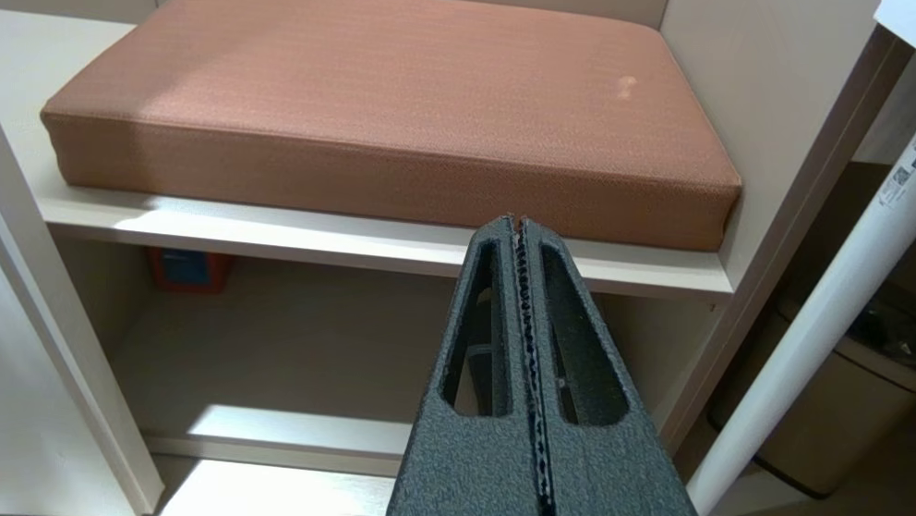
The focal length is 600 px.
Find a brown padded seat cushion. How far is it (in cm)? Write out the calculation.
Location: (381, 92)
Opposite edges: (79, 72), (719, 139)
Apparent size = √((719 − 79)² + (139 − 72)²) = 643 px
Real size ≈ 66.3 cm
Distance from the camera = focal length × real size / apparent size = 600 × 66.3 / 643 = 61.9 cm
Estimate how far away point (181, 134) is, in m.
0.56
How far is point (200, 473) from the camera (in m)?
0.83
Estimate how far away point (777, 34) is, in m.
0.54
